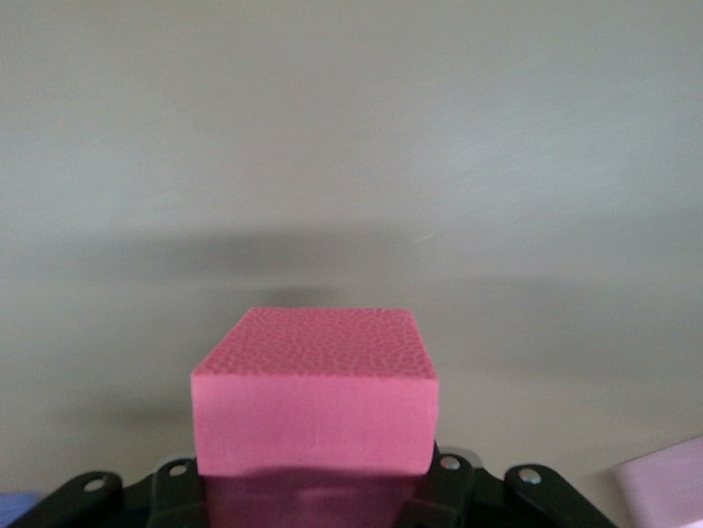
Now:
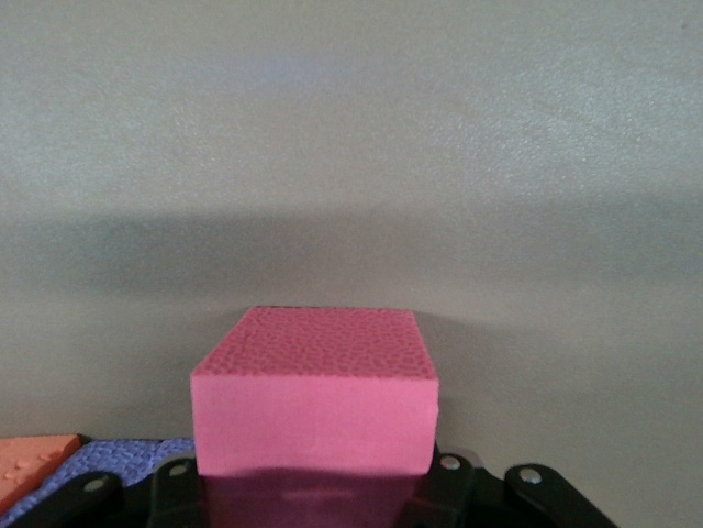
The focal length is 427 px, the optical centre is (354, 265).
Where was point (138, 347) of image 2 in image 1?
out of view
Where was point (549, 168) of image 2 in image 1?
[158, 365]
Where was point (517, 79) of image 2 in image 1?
[138, 326]
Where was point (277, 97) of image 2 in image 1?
[31, 333]
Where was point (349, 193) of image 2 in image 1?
[69, 376]
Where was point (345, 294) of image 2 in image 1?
[72, 422]
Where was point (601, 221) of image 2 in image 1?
[185, 389]
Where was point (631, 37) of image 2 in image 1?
[184, 309]
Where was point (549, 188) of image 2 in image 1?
[159, 374]
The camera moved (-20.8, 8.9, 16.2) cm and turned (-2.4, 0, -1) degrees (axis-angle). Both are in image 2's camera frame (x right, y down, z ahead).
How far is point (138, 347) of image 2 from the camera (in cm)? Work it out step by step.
In image 1: out of view, so can't triangulate
Estimated depth ≈ 16.5 cm
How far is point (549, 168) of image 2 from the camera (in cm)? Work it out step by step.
In image 1: (158, 365)
Lens distortion: small
Corrected for the turn = (158, 365) rotated by (2.4, 0, 1) degrees = (158, 343)
Shift in x = 158 - 549 = -391 px
Pixels from centre = 158 - 354 = -196 px
Depth = (focal length * move right - pixels from centre * move ahead) / shift = (427 * (-20.8) - (-196) * 16.2) / (-391) = (-8881.6 - (-3175.2)) / (-391) = -5706.4 / (-391) = 14.6 cm
